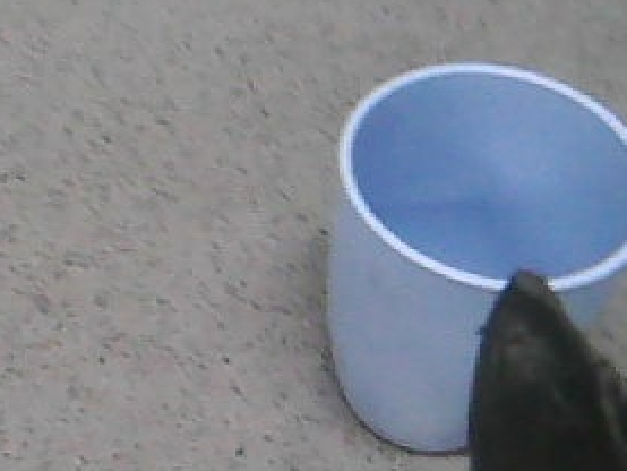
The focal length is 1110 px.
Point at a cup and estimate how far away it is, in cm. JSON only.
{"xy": [485, 170], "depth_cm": 33.5}
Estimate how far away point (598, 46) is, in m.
0.477
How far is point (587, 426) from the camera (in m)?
0.090
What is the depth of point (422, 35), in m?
0.483
